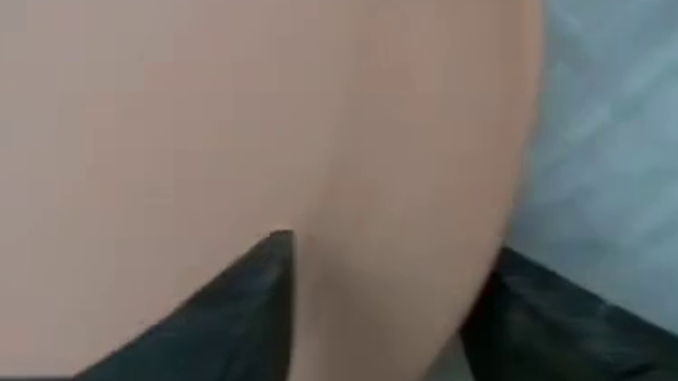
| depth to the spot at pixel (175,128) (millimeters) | 135 |
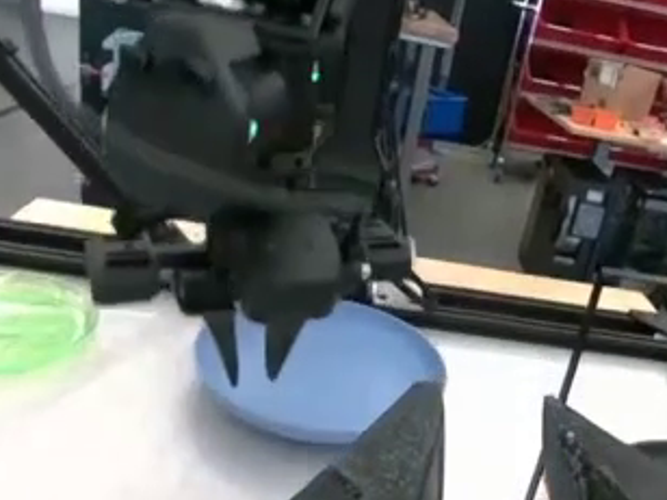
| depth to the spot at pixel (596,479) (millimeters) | 75 |
